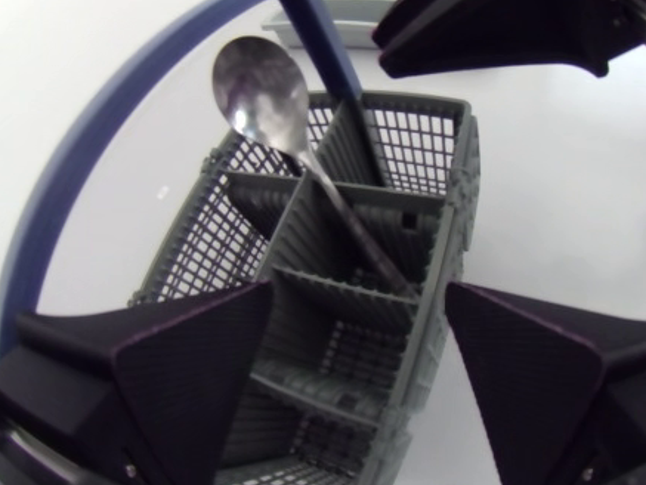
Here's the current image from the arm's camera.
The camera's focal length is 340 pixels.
<question>Which is closer to the camera if you compare the grey plastic lattice cutlery basket at column 330, row 253 and the spot at column 181, row 49?
1: the grey plastic lattice cutlery basket at column 330, row 253
2: the spot at column 181, row 49</question>
<answer>2</answer>
<question>Which is closer to the camera if you compare the spoon at column 263, row 92 and the arched blue carrying handle at column 99, row 114?
1: the arched blue carrying handle
2: the spoon</question>
<answer>1</answer>
<question>Which is closer to the camera if you compare the spot at column 308, row 379 and the spot at column 395, row 432?
1: the spot at column 308, row 379
2: the spot at column 395, row 432</question>
<answer>2</answer>
<question>Which is closer to the camera if you compare the spot at column 234, row 228 and the spot at column 166, row 92?
1: the spot at column 234, row 228
2: the spot at column 166, row 92</question>
<answer>1</answer>
<question>Is the camera more than 540 mm away from the spot at column 371, row 373?
1: Yes
2: No</question>
<answer>2</answer>
<question>Let me know the depth of the spot at column 634, row 194.
1: 361 mm
2: 668 mm
3: 195 mm
4: 106 mm</question>
<answer>3</answer>
<question>Now find how far the grey plastic lattice cutlery basket at column 330, row 253 is from the spot at column 371, row 373.
1: 58 mm
2: 141 mm
3: 37 mm
4: 90 mm</question>
<answer>4</answer>
